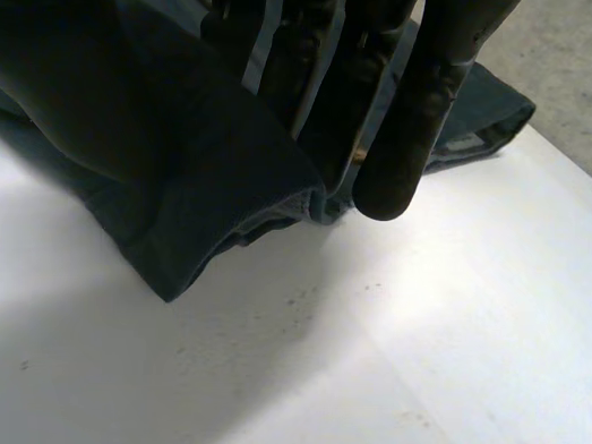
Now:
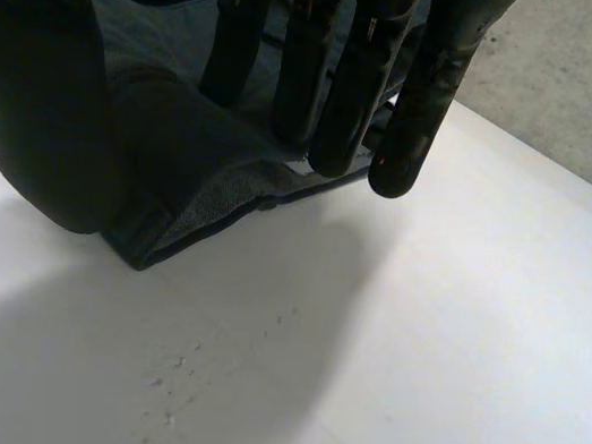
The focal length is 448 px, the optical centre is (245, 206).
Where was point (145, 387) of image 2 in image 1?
[283, 303]
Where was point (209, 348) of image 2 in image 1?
[321, 292]
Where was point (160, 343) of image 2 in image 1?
[292, 280]
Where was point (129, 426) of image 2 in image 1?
[274, 320]
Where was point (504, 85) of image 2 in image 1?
out of view
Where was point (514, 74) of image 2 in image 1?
out of view
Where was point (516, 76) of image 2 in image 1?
out of view
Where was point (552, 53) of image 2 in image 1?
out of view
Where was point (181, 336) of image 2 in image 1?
[304, 280]
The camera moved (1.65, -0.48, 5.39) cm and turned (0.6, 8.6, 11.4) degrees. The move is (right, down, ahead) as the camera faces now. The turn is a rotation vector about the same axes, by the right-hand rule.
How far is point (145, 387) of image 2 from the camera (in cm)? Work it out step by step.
Match in image 1: (283, 303)
Lens distortion: small
Without the rotation = (283, 303) rotated by (-0.6, -8.6, -11.4) degrees = (235, 305)
Shift in x = 235 - 145 = 90 px
Pixels from centre = 235 - 245 = -10 px
Depth = (focal length · move right - pixels from centre · move ahead) / shift = (448 · 1.65 - (-10) · 5.39) / 90 = (739.2 - (-53.9)) / 90 = 793.1 / 90 = 8.8 cm
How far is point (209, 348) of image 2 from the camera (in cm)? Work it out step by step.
Match in image 1: (321, 292)
Lens distortion: small
Without the rotation = (321, 292) rotated by (-0.6, -8.6, -11.4) degrees = (269, 286)
Shift in y = 286 - 348 = -62 px
Pixels from centre = 286 - 206 = 80 px
Depth = (focal length · move down - pixels from centre · move ahead) / shift = (448 · (-0.48) - 80 · 5.39) / (-62) = (-215.04 - 431.2) / (-62) = -646.24 / (-62) = 10.4 cm
